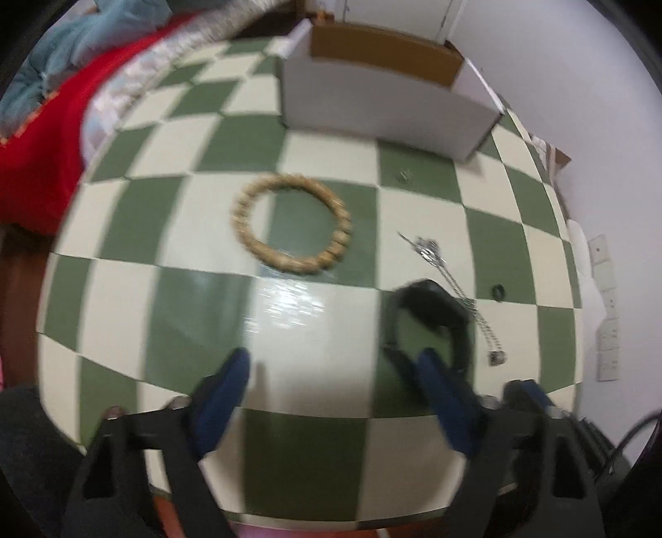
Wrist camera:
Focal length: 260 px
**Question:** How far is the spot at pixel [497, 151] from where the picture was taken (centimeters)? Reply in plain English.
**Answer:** The range from the camera to the spot at pixel [497, 151] is 22 centimeters.

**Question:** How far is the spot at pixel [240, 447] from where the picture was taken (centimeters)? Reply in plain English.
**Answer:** The range from the camera to the spot at pixel [240, 447] is 12 centimeters.

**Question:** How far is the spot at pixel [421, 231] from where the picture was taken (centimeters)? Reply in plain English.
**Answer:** The range from the camera to the spot at pixel [421, 231] is 18 centimeters.

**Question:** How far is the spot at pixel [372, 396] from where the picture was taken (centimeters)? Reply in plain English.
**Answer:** The range from the camera to the spot at pixel [372, 396] is 14 centimeters.

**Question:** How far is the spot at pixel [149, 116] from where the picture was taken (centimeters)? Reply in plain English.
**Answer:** The range from the camera to the spot at pixel [149, 116] is 19 centimeters.

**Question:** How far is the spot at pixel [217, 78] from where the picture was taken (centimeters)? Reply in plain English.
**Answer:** The range from the camera to the spot at pixel [217, 78] is 21 centimeters.

